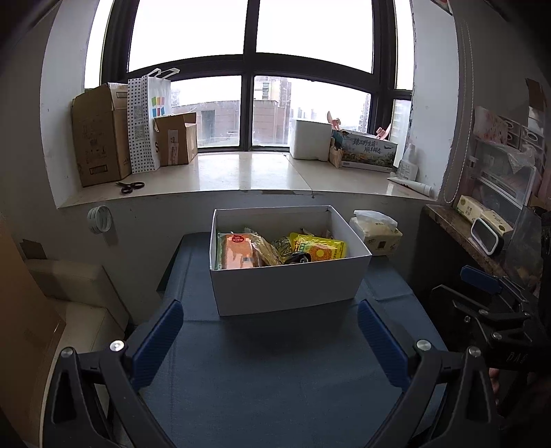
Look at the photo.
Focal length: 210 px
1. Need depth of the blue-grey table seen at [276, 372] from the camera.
289 mm
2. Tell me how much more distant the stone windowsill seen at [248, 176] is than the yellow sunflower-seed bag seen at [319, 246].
210 mm
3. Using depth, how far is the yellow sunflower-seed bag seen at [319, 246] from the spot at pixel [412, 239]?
561 mm
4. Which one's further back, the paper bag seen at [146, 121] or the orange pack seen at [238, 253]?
the paper bag
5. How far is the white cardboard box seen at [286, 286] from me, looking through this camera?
356 mm
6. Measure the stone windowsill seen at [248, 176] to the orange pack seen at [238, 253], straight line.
340 mm
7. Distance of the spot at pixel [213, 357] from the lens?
303 mm
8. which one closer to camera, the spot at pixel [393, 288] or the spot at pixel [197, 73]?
the spot at pixel [393, 288]
